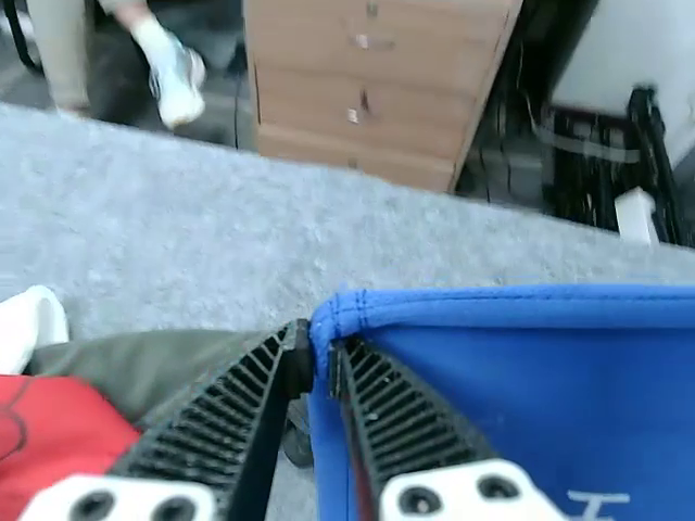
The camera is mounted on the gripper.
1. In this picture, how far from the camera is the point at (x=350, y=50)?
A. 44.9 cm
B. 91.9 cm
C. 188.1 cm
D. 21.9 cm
B.
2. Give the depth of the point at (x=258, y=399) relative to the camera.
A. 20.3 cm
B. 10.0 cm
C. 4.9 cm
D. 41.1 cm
B.
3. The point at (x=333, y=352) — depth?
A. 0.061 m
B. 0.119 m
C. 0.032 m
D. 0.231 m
B.
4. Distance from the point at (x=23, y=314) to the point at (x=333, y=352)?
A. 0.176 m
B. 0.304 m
B.
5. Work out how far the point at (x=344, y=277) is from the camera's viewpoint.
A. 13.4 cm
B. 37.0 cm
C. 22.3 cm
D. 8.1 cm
B.
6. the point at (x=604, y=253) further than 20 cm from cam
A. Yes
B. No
A.
